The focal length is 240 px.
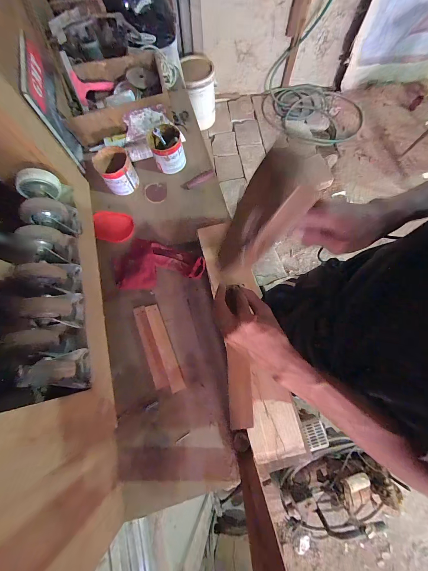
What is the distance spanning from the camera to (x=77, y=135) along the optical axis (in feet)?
2.57

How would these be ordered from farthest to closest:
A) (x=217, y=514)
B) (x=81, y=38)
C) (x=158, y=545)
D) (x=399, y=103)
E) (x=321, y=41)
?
(x=399, y=103)
(x=321, y=41)
(x=217, y=514)
(x=81, y=38)
(x=158, y=545)

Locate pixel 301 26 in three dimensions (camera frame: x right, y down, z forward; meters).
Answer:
(0.605, -1.782, 1.514)

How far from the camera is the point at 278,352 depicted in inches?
12.77

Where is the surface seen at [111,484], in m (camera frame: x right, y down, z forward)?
(-0.226, 0.438, 0.555)

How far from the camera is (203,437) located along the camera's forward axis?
598mm

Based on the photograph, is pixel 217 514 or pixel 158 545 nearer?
pixel 158 545

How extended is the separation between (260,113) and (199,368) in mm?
2094

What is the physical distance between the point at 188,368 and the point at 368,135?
232.0cm

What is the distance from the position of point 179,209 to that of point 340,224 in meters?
0.58

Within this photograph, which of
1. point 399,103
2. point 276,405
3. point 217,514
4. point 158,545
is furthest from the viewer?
point 399,103

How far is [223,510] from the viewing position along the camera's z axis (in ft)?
3.65

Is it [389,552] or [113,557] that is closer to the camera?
[113,557]

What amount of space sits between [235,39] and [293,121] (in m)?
0.68

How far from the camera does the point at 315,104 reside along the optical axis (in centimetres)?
193.9

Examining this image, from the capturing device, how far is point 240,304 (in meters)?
0.36

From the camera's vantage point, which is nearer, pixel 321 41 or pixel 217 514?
pixel 217 514

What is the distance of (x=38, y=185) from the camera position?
1.499ft

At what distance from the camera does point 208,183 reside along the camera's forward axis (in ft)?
2.53

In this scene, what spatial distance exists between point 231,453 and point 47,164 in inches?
29.67

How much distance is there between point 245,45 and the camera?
5.150ft

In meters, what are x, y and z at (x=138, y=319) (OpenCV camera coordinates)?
(-0.204, 0.089, 0.656)

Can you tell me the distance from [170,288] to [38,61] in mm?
761
